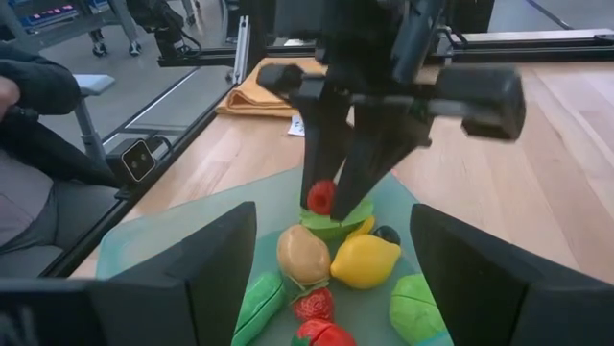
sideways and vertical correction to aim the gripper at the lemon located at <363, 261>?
You'd go 35 mm right and 100 mm down.

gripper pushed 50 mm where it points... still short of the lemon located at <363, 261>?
yes

